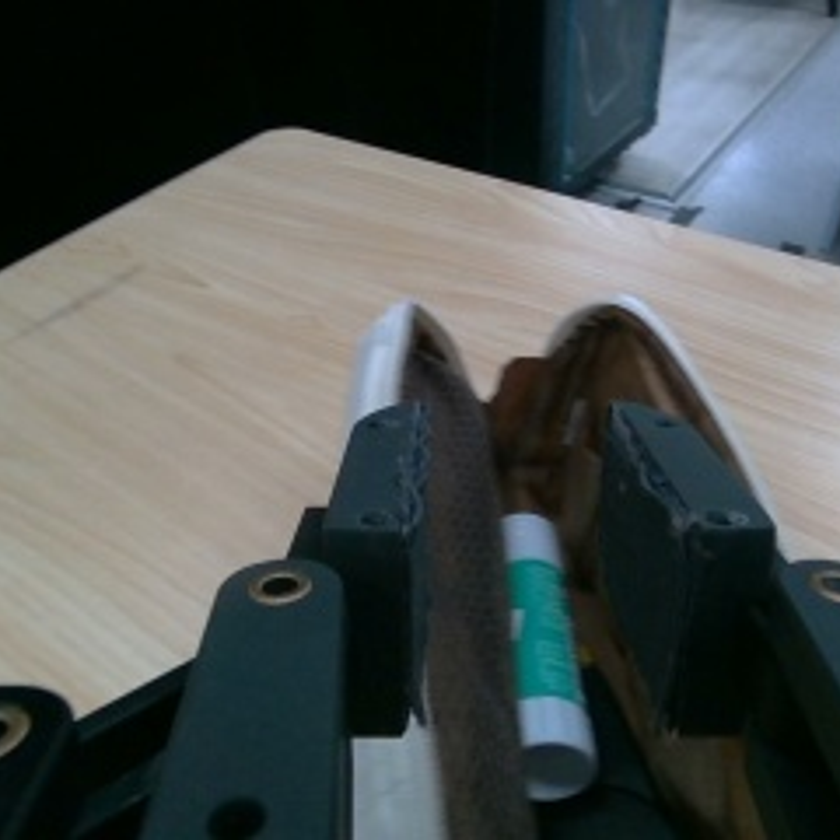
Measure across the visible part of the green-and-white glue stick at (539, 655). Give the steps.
True size ≈ 1.8 cm
Endpoints: (514, 659), (577, 651)
Size in pixels = √((577 − 514)² + (659 − 651)²) = 64 px
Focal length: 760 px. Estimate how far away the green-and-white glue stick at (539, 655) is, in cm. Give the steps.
Distance from the camera = focal length × true size / size in pixels = 760 × 1.8 / 64 = 21.4 cm
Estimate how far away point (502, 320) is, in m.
0.400
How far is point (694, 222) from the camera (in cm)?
172.3
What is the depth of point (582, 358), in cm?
25.9
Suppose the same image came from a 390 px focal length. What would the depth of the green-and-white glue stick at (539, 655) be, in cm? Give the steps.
Distance from the camera = focal length × true size / size in pixels = 390 × 1.8 / 64 = 11.0 cm
